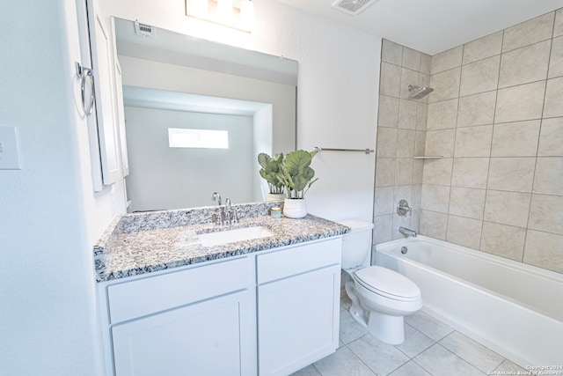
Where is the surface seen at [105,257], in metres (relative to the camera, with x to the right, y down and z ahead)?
(-0.59, 0.23, 0.78)

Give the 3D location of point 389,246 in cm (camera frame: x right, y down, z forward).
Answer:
(106, 57, 227)

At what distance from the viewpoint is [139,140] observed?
1.26 m

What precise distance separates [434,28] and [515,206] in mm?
1590

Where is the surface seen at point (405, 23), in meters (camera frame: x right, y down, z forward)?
(0.96, -1.27, 1.79)

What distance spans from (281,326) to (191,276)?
560 mm

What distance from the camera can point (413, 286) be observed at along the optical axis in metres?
1.50

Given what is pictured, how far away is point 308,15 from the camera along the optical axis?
65.8 inches

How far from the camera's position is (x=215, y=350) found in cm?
100

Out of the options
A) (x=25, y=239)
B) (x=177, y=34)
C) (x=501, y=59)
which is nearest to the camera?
(x=25, y=239)

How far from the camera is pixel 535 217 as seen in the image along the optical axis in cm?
179

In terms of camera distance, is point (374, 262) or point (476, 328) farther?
point (374, 262)

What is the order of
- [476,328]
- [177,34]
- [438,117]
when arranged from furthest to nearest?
[438,117], [476,328], [177,34]

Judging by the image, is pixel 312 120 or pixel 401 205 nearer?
pixel 312 120

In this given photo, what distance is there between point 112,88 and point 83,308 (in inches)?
36.6

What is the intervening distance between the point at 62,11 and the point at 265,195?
1246 millimetres

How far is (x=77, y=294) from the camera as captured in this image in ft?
2.28

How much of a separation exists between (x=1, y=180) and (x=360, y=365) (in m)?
1.81

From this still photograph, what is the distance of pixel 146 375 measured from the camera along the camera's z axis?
89 cm

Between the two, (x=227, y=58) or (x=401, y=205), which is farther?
(x=401, y=205)

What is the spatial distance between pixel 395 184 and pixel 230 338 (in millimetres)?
1979

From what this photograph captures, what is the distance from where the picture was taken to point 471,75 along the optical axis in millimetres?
2072

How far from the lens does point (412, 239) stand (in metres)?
2.43
